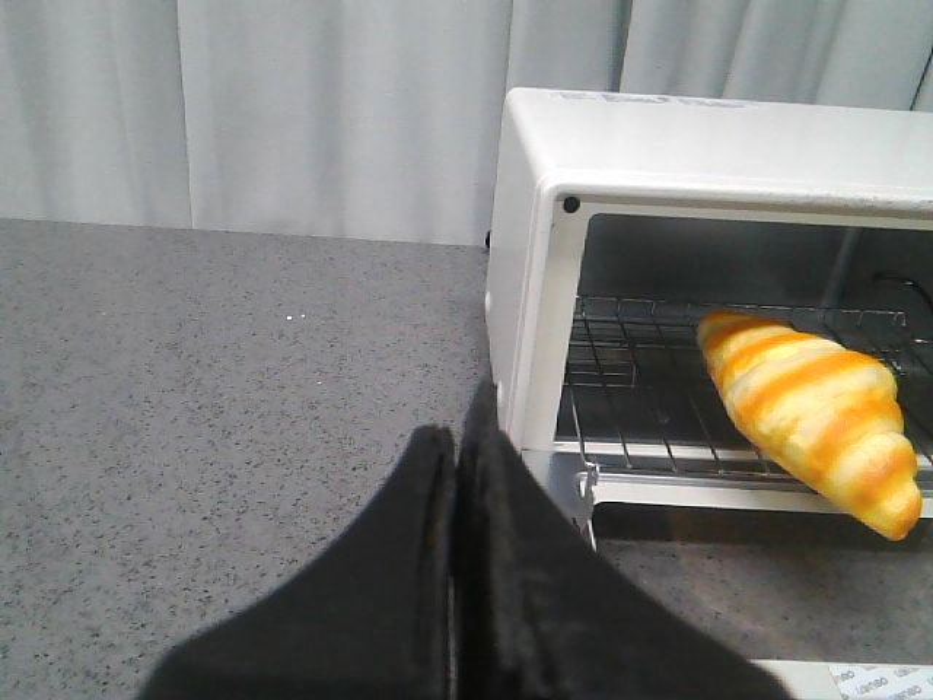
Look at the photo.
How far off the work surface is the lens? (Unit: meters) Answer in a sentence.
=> The lens's height over the work surface is 0.299 m.
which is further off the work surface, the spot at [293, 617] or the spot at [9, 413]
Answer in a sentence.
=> Of the spot at [293, 617] and the spot at [9, 413], the spot at [293, 617] is higher.
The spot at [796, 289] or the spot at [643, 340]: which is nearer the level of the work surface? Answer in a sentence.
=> The one that's lower is the spot at [643, 340].
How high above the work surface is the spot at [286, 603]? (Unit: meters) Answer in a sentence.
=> Measured up from the work surface, the spot at [286, 603] is at 0.244 m.
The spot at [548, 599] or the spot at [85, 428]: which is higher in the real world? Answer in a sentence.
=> The one that's higher is the spot at [548, 599].
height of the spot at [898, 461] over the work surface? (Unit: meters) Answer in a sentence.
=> The spot at [898, 461] is 0.101 m above the work surface.
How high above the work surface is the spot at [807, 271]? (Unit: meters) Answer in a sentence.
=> Relative to the work surface, the height of the spot at [807, 271] is 0.088 m.
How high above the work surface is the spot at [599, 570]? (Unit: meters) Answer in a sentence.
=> Measured up from the work surface, the spot at [599, 570] is at 0.241 m.
